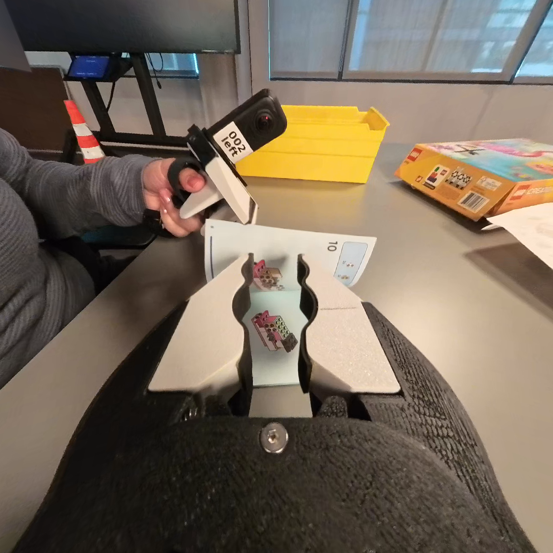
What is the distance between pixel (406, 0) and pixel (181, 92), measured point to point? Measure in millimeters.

Around 2230mm.

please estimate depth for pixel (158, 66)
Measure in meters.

Around 2.375m.

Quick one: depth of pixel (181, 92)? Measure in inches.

Around 99.0in.

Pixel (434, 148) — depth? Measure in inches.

Around 15.8in.

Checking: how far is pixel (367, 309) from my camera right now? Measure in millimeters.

Around 91mm.

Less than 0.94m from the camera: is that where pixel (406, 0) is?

No.

